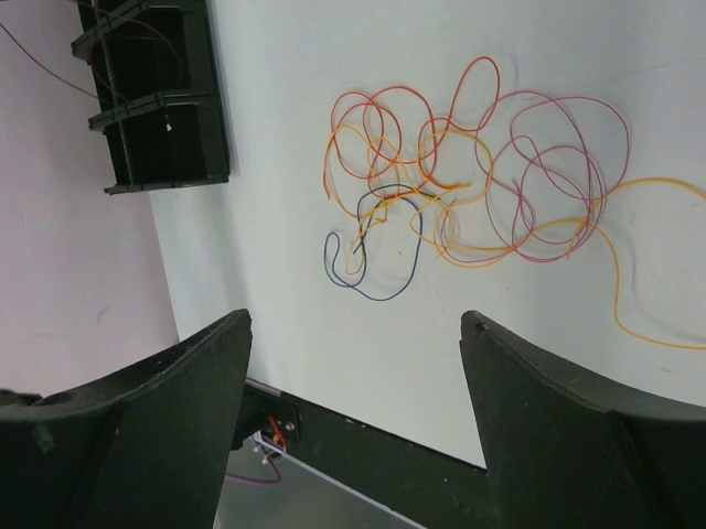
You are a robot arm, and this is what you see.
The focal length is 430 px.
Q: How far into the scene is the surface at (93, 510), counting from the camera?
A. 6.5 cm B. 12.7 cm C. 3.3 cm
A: A. 6.5 cm
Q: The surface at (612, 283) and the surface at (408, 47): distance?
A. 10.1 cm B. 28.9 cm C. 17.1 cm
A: B. 28.9 cm
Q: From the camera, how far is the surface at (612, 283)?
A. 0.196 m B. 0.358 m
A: B. 0.358 m
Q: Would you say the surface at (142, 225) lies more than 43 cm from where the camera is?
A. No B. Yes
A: B. Yes
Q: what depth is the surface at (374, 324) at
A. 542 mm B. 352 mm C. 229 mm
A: A. 542 mm
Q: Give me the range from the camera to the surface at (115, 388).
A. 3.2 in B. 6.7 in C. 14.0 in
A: A. 3.2 in
